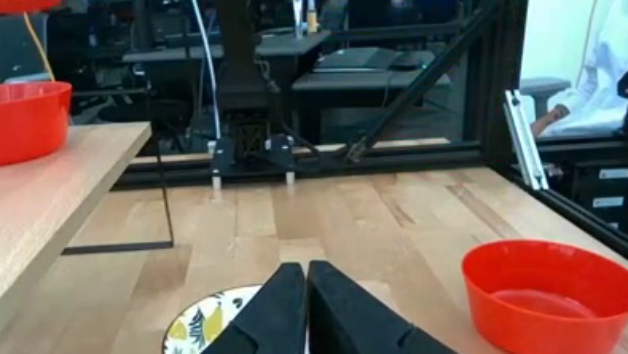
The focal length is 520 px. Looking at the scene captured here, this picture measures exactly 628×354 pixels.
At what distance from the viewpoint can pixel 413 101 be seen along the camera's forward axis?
0.77 m

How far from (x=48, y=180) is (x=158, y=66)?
100.1cm

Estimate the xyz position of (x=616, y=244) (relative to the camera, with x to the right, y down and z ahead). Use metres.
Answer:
(0.305, 0.070, 0.556)

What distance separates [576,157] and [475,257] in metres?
0.49

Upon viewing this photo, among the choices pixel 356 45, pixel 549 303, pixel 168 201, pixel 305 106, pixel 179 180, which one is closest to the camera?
pixel 549 303

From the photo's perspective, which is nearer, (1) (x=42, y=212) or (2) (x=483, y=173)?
(1) (x=42, y=212)

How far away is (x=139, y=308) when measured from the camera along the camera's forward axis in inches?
17.67

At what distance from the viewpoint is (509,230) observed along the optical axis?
0.60 m

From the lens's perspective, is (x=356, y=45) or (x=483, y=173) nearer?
(x=483, y=173)

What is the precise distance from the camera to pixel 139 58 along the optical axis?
1270 millimetres

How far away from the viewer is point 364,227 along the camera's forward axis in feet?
2.00

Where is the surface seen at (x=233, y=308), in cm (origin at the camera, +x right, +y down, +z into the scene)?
(-5.9, 9.5, 36.5)

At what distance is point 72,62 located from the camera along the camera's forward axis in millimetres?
2984

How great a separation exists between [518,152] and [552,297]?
1.185 ft

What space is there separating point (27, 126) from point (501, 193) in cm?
57.7

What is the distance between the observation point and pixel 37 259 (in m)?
0.22

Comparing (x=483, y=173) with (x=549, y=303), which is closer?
(x=549, y=303)

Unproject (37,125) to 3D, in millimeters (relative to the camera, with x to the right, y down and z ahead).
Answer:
(-208, -39, 368)

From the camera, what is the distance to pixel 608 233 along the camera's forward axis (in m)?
0.57

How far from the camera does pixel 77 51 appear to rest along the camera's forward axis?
116.94 inches

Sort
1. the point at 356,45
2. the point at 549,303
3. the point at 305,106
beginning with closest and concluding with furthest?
1. the point at 549,303
2. the point at 305,106
3. the point at 356,45

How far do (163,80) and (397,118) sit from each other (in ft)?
2.39

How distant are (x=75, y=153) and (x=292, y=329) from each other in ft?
1.19
